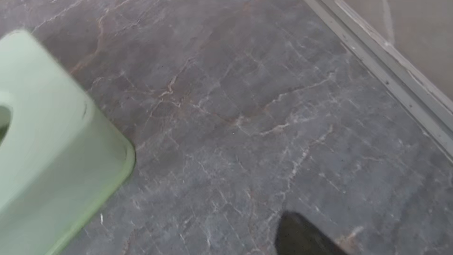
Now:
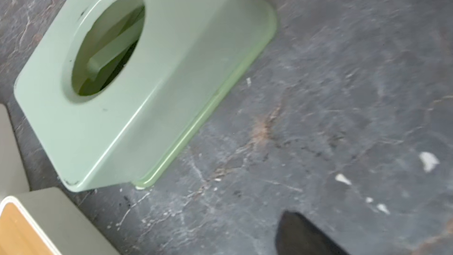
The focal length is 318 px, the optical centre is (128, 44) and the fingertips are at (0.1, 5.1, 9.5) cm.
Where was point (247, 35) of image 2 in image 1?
[105, 168]
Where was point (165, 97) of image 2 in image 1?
[7, 222]
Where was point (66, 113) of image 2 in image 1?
out of view
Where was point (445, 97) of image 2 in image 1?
[254, 250]
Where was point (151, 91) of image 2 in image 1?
out of view
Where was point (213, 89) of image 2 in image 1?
[65, 224]
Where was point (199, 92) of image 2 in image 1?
[49, 225]
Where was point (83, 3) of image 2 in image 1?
out of view
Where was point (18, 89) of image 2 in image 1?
out of view
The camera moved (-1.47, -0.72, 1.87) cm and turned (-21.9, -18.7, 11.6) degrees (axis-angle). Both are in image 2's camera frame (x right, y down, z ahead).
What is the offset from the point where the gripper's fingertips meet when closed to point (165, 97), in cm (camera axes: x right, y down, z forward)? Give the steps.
Same point in image 1: (7, 222)
Lens distortion: small, but non-square pixels can throw off triangulation
Depth by eye ≈ 21.1 cm
Right of the camera ≈ 2.4 cm
Down from the camera ≈ 3.2 cm
Offset = (right, down, depth) − fingertips = (2.4, 3.2, 21.1) − (0.1, 5.1, 9.5) = (2.3, -1.9, 11.6) cm
Between the fingers? no
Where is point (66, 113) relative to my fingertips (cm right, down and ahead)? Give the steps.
Same point in image 1: out of view, so can't triangulate
Depth by eye ≈ 23.1 cm
Right of the camera ≈ -4.5 cm
Down from the camera ≈ 4.6 cm
Offset = (right, down, depth) − fingertips = (-4.5, 4.6, 23.1) − (0.1, 5.1, 9.5) = (-4.6, -0.5, 13.6) cm
Between the fingers? no
